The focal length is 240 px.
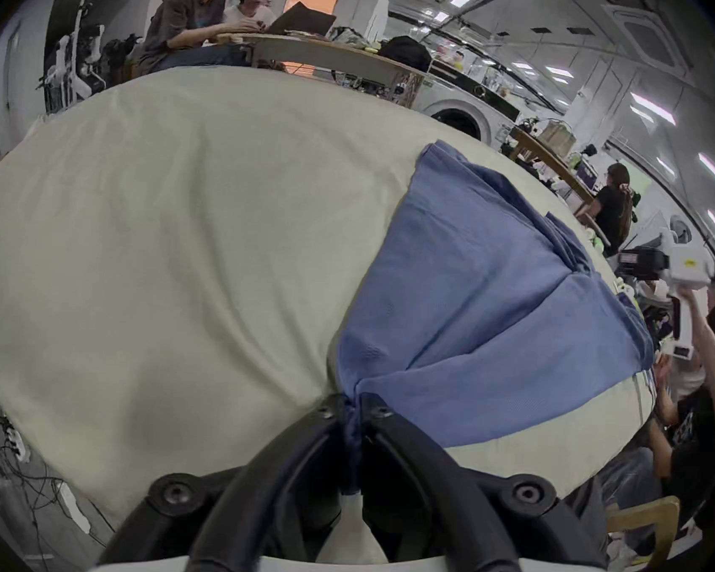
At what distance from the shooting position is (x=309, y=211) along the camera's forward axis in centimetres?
15.5

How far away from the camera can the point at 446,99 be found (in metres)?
0.96

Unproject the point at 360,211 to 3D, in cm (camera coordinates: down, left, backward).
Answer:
(-5.6, -0.2, -17.6)

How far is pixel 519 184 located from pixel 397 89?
0.91 meters

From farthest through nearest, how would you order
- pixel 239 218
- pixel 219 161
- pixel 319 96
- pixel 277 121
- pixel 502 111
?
1. pixel 502 111
2. pixel 319 96
3. pixel 277 121
4. pixel 219 161
5. pixel 239 218

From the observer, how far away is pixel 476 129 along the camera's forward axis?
107.0 centimetres

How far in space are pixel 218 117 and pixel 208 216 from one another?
0.20 m

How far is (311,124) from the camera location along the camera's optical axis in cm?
26.3

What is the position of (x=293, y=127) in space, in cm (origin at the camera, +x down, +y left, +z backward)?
(-19.0, 7.5, -24.0)

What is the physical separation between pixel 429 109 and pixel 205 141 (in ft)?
4.21

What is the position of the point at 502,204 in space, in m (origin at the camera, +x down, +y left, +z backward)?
(-0.113, -0.201, -0.283)

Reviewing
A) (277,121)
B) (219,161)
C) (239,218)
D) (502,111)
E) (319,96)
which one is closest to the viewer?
(239,218)

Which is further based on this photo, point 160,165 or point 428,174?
point 428,174

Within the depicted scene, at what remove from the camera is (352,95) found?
1.860 ft

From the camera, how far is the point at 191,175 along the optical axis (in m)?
0.14

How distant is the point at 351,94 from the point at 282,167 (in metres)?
0.62

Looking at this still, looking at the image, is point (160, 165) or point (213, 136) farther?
point (213, 136)

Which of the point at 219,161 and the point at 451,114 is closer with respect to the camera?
the point at 219,161

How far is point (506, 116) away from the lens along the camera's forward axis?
0.95 m

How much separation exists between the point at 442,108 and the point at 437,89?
4.37 inches

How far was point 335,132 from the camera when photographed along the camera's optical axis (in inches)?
10.45

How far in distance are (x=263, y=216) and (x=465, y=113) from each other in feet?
4.62

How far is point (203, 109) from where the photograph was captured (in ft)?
0.72
